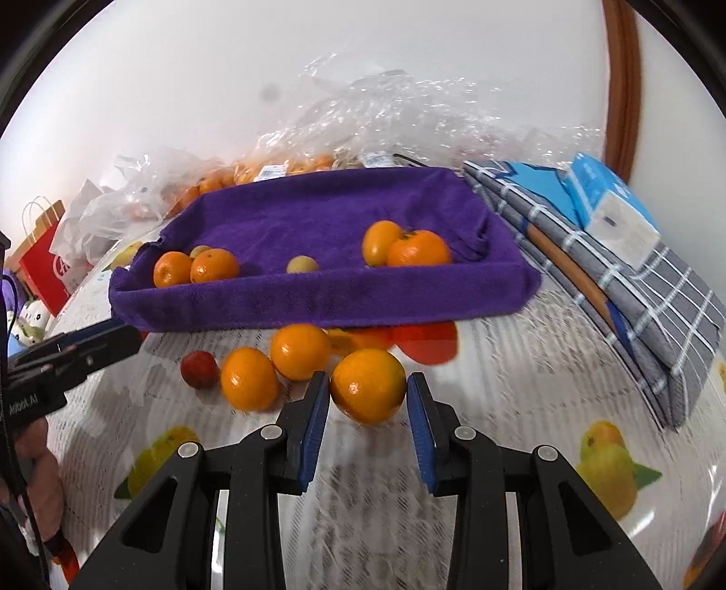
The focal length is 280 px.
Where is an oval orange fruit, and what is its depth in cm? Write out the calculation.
Location: (301, 349)
Opposite edges: (270, 352), (331, 352)
Size in pixels = 331 - 270 = 61 px
Actual size ≈ 3.3 cm
Depth = focal length * actual size / size in pixels = 280 * 3.3 / 61 = 15.1 cm
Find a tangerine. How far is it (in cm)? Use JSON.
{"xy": [172, 269], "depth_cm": 18.8}
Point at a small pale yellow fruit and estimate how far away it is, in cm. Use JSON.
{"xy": [306, 263], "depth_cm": 19.2}
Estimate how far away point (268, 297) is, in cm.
16.5
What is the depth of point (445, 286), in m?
0.163
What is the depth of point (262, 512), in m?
0.047
